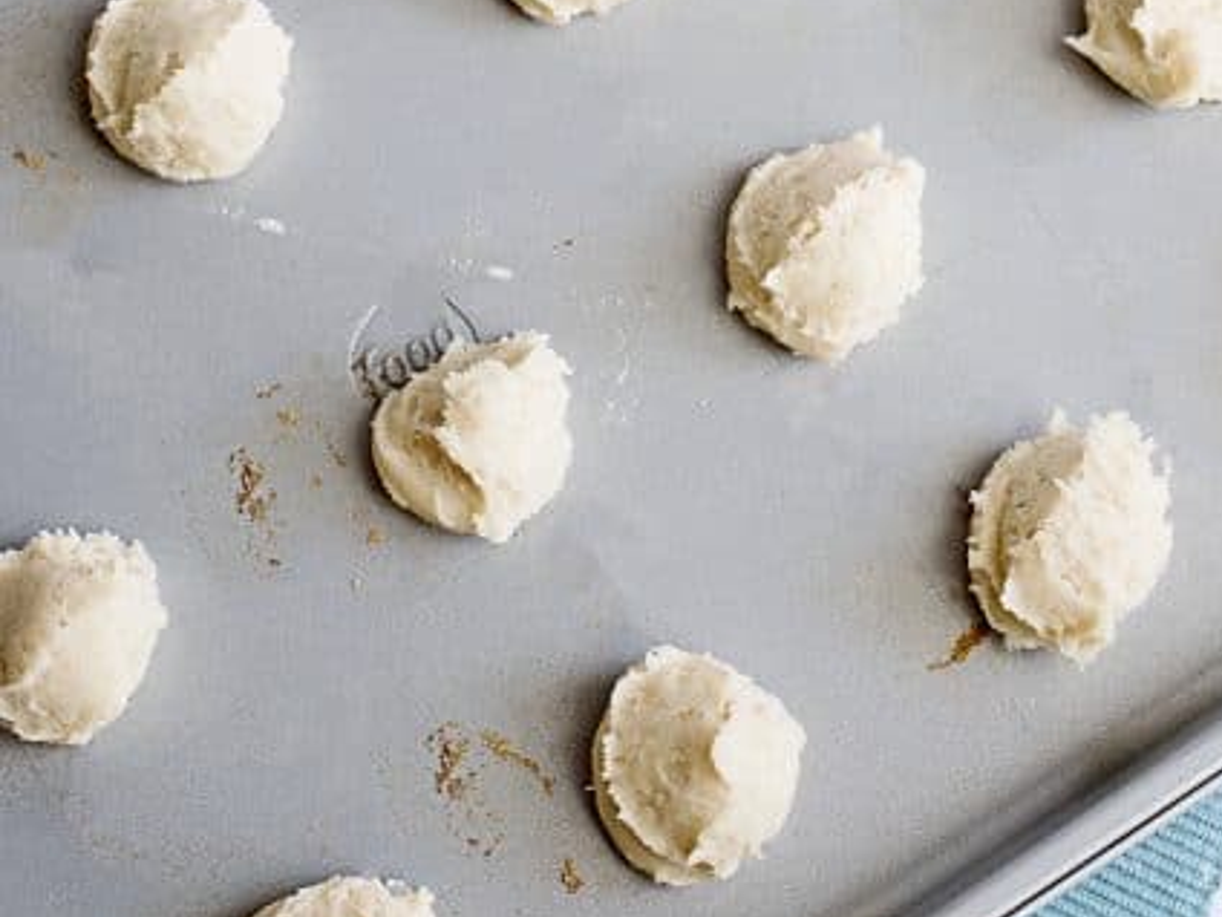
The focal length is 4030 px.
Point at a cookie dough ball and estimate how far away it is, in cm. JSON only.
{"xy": [1070, 534], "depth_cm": 73.0}
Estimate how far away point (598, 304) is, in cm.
75.6
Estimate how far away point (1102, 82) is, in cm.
76.7
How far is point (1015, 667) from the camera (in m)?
0.741
